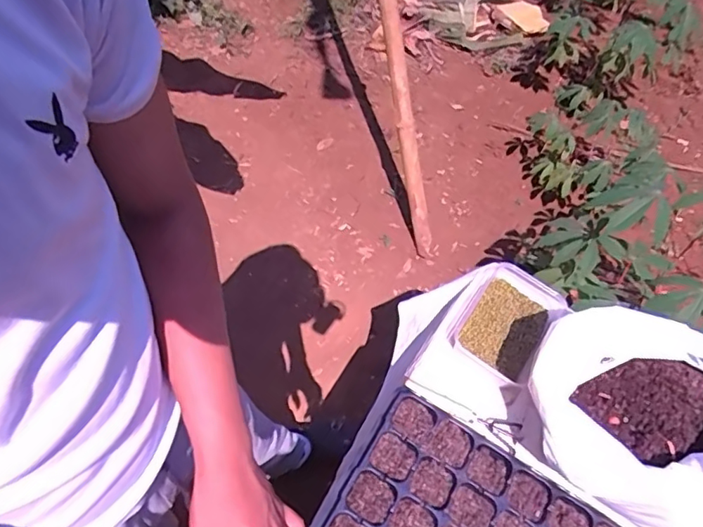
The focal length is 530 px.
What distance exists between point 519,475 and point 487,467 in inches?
1.55

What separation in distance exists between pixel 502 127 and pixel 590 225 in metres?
1.14

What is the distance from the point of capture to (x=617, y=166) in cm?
184.2

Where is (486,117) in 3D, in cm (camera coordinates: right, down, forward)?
(59.6, -64.2, 235.0)

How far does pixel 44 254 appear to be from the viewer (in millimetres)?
259

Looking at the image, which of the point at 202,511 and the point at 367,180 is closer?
the point at 202,511

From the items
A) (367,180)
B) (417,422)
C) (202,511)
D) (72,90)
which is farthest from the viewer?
(367,180)

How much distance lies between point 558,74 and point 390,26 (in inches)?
50.68

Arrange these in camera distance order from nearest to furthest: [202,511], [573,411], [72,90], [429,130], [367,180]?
[72,90], [202,511], [573,411], [367,180], [429,130]

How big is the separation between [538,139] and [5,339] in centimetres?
212.6

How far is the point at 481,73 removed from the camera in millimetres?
2541

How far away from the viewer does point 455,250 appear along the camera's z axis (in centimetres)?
182.8

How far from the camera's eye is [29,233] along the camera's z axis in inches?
9.61

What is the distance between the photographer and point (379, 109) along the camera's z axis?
2338 millimetres

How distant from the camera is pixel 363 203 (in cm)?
193.2

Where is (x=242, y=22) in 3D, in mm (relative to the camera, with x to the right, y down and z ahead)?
(-540, -1194, 2640)

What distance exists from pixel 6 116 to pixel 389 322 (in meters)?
1.41

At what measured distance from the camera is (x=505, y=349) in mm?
756

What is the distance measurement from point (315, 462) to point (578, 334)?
33.40 inches

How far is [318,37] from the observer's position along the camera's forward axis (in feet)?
8.81

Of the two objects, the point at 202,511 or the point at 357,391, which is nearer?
the point at 202,511

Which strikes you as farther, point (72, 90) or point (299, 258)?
point (299, 258)

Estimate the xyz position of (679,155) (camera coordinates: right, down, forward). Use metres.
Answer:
(1.412, -0.465, 2.299)
